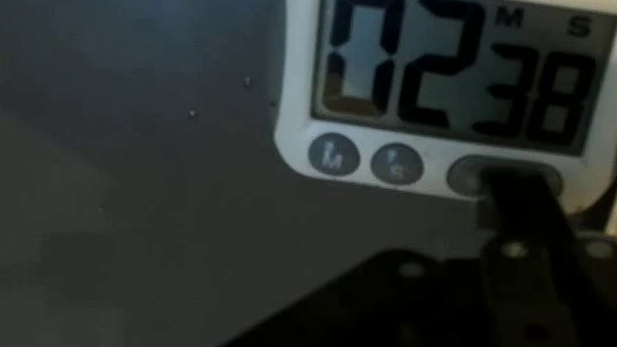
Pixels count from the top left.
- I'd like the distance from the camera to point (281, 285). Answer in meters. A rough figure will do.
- About 0.22 m
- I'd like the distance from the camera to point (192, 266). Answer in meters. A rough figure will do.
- About 0.23 m
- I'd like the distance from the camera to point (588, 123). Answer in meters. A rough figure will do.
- About 0.16 m
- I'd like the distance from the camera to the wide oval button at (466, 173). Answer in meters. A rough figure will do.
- About 0.17 m
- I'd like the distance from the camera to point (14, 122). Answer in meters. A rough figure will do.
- About 0.21 m
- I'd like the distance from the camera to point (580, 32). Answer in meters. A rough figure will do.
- About 0.15 m
